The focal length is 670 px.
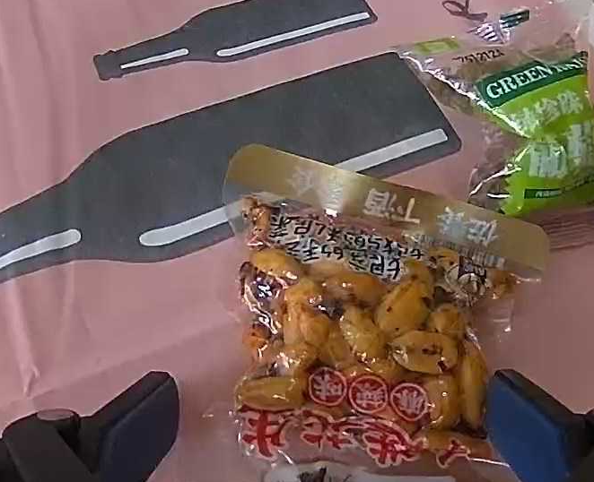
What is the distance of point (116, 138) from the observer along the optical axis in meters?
0.19

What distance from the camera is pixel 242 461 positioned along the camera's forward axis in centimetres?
15.3

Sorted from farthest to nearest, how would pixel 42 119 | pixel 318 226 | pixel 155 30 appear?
pixel 155 30 > pixel 42 119 > pixel 318 226

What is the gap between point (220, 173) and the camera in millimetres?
192

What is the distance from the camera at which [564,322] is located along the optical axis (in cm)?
18.5

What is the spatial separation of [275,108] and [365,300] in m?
0.08

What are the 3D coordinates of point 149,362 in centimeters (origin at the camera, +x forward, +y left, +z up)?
(16.6, 3.8, -3.1)

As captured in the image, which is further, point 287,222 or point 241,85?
point 241,85

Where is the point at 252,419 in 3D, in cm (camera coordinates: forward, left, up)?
(14.5, 1.0, -4.0)

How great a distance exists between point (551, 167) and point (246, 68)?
100mm

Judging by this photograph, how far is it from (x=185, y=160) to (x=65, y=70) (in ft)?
0.17

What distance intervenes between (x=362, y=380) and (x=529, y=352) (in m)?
0.06

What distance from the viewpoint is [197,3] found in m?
0.22

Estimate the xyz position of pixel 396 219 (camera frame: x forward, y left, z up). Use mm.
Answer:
(167, -25, 5)

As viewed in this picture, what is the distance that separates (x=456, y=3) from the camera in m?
0.24

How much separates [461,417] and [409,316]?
0.03 metres

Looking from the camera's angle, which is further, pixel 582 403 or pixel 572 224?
pixel 572 224

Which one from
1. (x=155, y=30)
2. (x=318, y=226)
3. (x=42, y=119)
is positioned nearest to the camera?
(x=318, y=226)

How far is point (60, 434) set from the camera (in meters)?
0.09

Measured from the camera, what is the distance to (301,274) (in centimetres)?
15.7

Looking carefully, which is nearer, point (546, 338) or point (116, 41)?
point (546, 338)

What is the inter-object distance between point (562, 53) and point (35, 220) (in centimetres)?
15.7

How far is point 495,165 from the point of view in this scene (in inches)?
7.03
